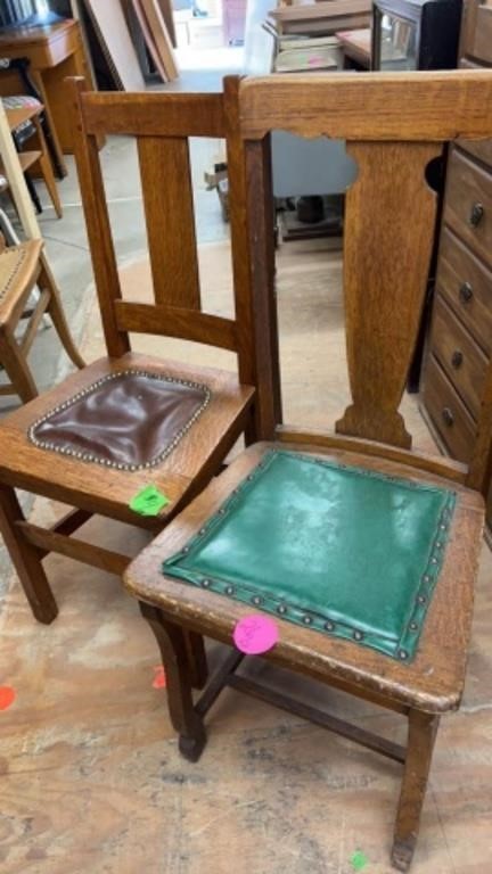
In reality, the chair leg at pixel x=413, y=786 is 32 millimeters wide.
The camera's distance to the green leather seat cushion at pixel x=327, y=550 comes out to 1188 millimeters.
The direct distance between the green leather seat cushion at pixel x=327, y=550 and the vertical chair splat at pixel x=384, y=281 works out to 387 millimeters.
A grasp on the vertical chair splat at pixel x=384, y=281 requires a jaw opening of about 113 millimeters.
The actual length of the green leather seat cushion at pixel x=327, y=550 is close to 330 millimeters.
